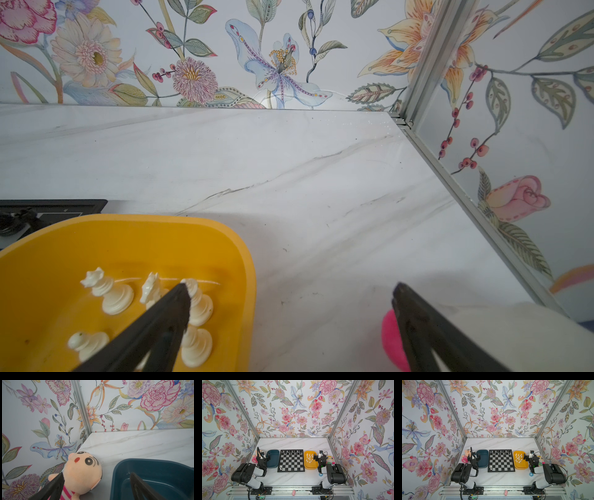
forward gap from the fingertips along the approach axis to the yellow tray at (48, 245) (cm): 4.4
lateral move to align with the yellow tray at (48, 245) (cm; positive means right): -15.9
